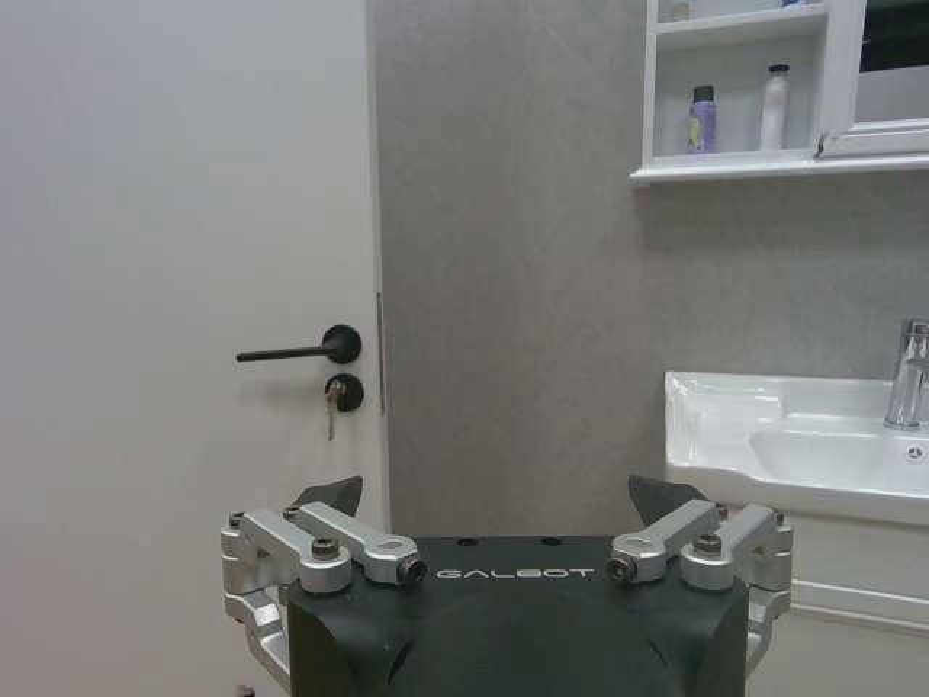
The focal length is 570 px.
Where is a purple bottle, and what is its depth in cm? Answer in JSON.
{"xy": [701, 138], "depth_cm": 98.6}
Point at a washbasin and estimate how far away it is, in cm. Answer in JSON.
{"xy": [804, 443], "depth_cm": 95.3}
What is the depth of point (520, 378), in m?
1.236
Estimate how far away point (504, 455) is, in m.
1.275
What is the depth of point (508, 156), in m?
1.172
